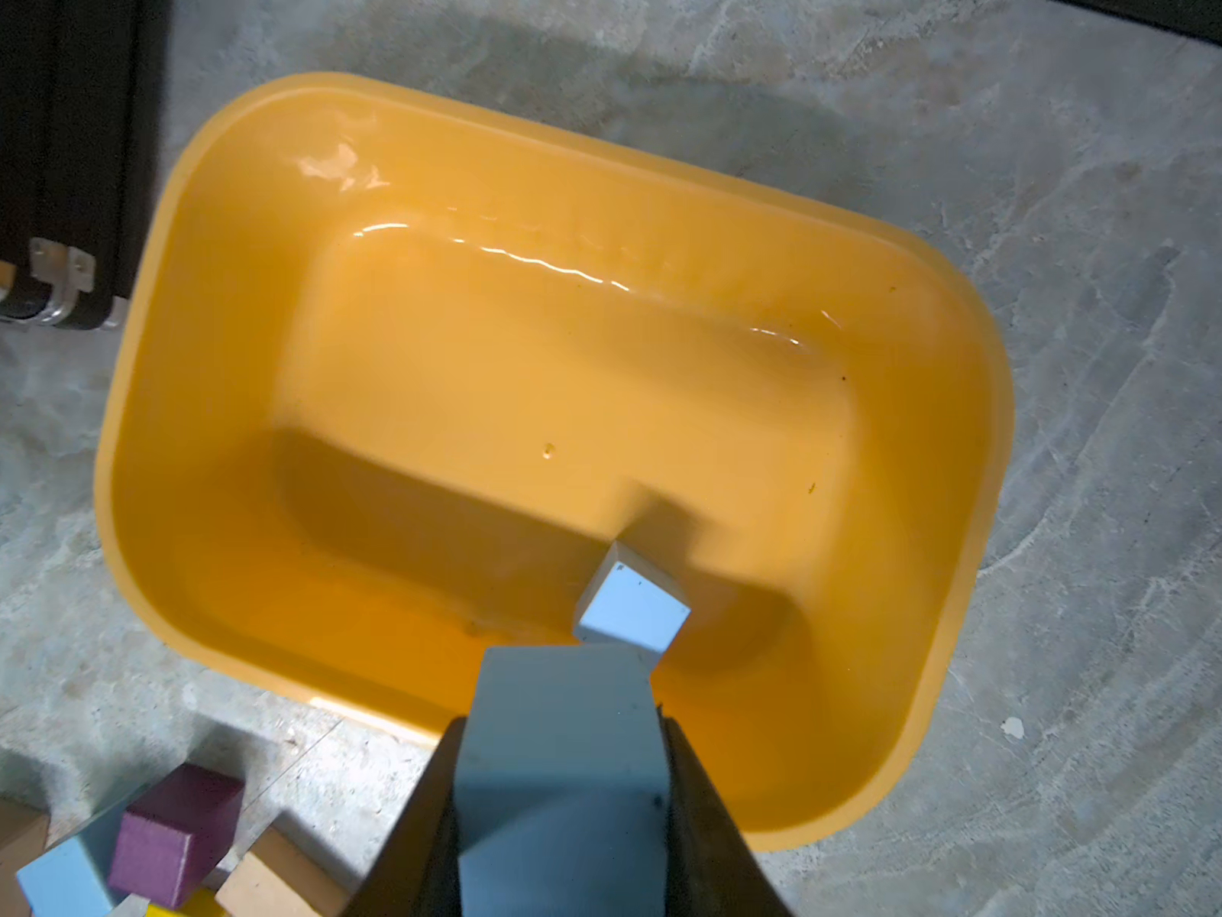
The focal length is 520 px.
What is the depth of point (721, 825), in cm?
6.9
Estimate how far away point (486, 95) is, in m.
0.213
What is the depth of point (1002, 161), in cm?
20.4
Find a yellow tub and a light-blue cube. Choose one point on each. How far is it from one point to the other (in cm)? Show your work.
Yellow tub: pixel (489, 341), depth ≈ 21.0 cm
Light-blue cube: pixel (66, 880), depth ≈ 19.3 cm
Offset in the image plane ≈ 24.8 cm
Depth offset = 21.0 − 19.3 = 1.7 cm
Straight-line distance = √(offset in the image plane² + depth offset²) = √(24.8² + 1.7²) = 24.9 cm
